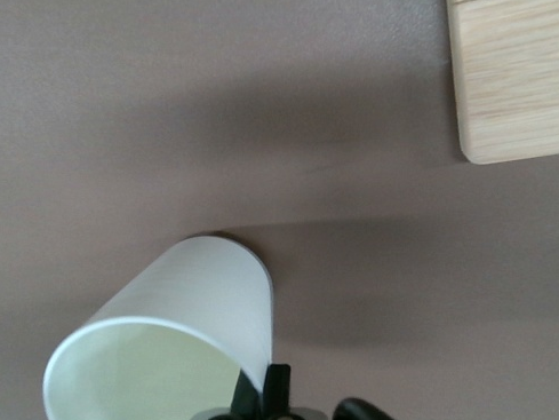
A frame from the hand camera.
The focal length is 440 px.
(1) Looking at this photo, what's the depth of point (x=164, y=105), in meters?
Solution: 0.195 m
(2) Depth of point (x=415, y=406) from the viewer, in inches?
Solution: 8.6 in
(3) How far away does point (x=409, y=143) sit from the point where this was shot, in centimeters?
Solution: 17.7 cm
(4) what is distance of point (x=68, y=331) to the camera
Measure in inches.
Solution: 9.9 in
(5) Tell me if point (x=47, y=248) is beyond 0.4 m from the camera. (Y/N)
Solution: N
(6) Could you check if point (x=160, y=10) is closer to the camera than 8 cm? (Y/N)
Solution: N
